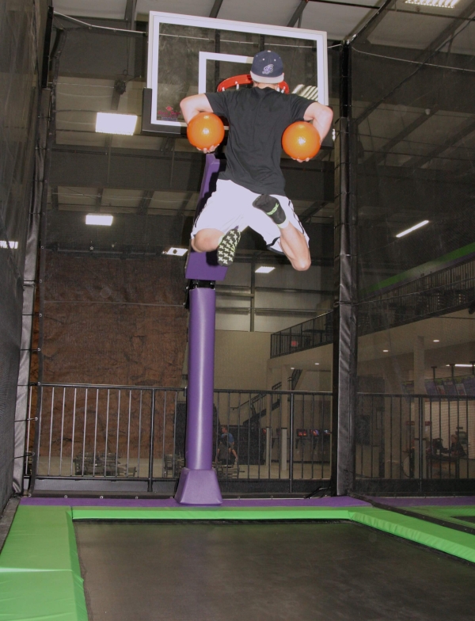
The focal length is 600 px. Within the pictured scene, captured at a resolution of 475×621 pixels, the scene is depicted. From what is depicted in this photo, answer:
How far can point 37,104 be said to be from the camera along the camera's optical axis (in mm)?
4133

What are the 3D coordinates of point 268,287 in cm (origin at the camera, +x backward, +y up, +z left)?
(-681, 27, -36)

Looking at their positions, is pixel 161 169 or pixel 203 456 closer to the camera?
pixel 203 456

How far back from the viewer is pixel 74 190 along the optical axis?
5.32 metres

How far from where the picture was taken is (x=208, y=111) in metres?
2.66

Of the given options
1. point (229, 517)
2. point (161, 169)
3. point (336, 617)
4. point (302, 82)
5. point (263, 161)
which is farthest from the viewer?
point (161, 169)

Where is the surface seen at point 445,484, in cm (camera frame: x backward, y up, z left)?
(-370, -108, -129)

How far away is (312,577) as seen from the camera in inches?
85.7

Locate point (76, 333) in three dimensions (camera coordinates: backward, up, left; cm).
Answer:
(-548, -21, 148)

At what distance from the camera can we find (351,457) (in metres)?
4.30

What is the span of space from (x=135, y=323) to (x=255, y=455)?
2.33 meters

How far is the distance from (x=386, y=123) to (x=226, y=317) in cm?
285

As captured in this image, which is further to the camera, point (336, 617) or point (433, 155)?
point (433, 155)

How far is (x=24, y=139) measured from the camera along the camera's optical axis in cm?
332

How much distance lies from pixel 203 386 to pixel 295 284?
3.03 meters

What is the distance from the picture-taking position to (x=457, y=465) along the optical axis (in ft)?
11.5

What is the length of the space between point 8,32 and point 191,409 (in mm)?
2487

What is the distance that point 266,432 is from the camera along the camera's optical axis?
6.88m

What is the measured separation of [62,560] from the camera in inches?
86.4

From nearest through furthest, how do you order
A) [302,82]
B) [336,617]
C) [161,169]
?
[336,617] < [302,82] < [161,169]

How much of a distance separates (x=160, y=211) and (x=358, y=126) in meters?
2.01

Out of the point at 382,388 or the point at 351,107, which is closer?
the point at 382,388

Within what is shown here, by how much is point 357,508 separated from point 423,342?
1.09m
